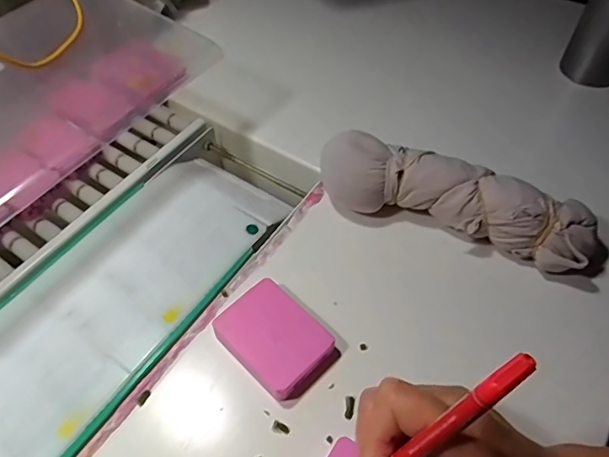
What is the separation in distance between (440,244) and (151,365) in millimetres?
239

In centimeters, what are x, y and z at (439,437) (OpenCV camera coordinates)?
(5.9, 9.3, 21.9)

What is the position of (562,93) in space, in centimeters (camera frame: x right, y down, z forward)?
(27.4, -14.5, 53.8)

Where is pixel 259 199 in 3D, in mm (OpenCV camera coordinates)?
(-40, -26, 422)

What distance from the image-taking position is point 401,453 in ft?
0.778

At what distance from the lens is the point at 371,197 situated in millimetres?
380

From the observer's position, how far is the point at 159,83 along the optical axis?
18.11 inches

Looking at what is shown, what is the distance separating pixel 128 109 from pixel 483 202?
1.067 ft

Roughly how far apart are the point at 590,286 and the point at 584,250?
3.5 cm

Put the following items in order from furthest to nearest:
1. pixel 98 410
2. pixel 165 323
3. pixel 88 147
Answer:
pixel 88 147, pixel 165 323, pixel 98 410

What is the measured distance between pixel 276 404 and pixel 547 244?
0.735 feet

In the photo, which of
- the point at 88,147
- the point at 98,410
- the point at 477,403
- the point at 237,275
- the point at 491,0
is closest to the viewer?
the point at 477,403

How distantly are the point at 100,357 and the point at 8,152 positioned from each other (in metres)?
0.215

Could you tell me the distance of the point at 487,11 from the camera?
592 mm

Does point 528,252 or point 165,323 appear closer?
point 165,323

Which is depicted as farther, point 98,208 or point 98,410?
point 98,208

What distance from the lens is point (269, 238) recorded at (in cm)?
39.4

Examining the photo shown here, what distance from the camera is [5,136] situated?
1.373 ft

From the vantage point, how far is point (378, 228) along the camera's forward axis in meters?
0.405

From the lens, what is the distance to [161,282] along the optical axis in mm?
353

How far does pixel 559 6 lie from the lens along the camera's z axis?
1.952 ft

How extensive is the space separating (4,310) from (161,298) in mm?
112

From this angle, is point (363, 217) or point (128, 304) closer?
point (128, 304)
